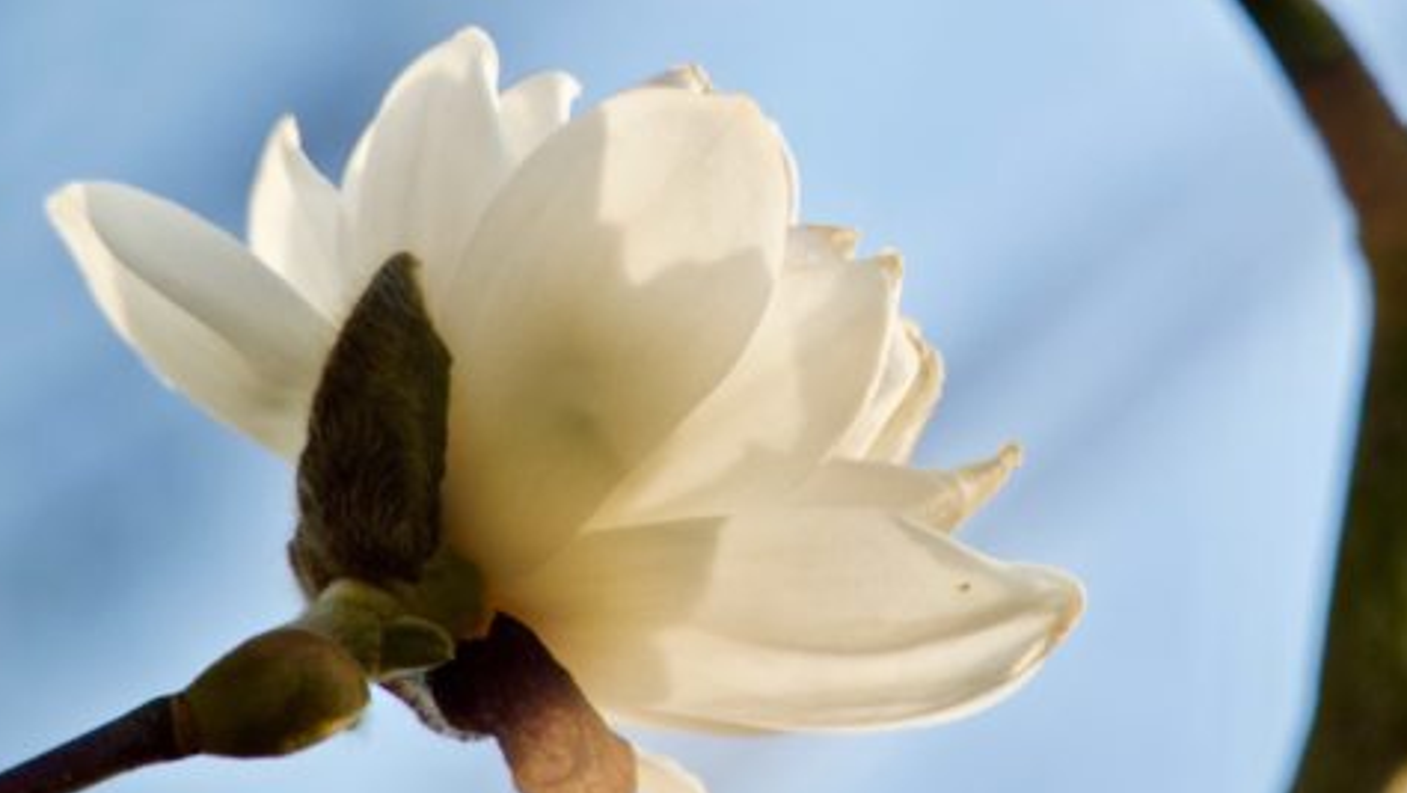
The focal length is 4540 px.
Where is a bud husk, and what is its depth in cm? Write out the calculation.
Location: (375, 441)
Endpoints: (354, 577), (405, 253)
Apparent span = √((405 - 354)² + (577 - 253)²) = 328 px
Real span ≈ 2.7 cm
Distance = focal length × real span / apparent span = 4540 × 2.7 / 328 = 37.4 cm
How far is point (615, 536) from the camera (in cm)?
38.0
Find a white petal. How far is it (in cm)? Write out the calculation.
Location: (791, 622)
Endpoints: (500, 598), (1070, 628)
Apparent span = √((1070 - 500)² + (628 - 598)²) = 571 px
Real span ≈ 4.7 cm
Distance = focal length × real span / apparent span = 4540 × 4.7 / 571 = 37.4 cm
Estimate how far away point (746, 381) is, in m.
0.386
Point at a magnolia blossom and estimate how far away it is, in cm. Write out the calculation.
Location: (618, 396)
Endpoints: (66, 191), (1037, 663)
Apparent span = √((1037 - 66)² + (663 - 191)²) = 1080 px
Real span ≈ 9.1 cm
Distance = focal length × real span / apparent span = 4540 × 9.1 / 1080 = 38.3 cm
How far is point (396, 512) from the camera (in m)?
0.375
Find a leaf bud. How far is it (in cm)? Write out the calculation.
Location: (271, 696)
Endpoints: (179, 723), (363, 672)
Apparent span = √((363 - 179)² + (723 - 672)²) = 191 px
Real span ≈ 1.4 cm
Distance = focal length × real span / apparent span = 4540 × 1.4 / 191 = 33.3 cm
